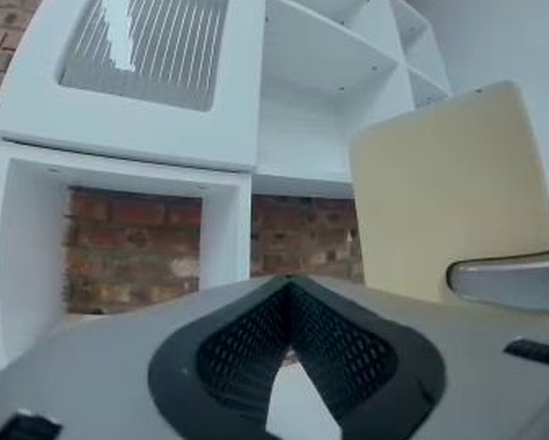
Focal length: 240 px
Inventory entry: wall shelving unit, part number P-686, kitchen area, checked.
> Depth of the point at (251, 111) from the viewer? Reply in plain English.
Maybe 28.3 cm.
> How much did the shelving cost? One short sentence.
I can't tell its price from the photo.
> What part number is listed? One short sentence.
The part number listed is P-686.
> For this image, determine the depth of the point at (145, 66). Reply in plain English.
It's roughly 23.0 cm from the lens.
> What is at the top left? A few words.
White cabinet door with ribbed panel
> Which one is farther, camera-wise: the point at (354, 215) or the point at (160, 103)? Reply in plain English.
The point at (354, 215) is deeper.
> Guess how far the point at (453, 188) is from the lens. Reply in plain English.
15.6 cm, roughly.
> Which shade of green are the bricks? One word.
Reddish-brown
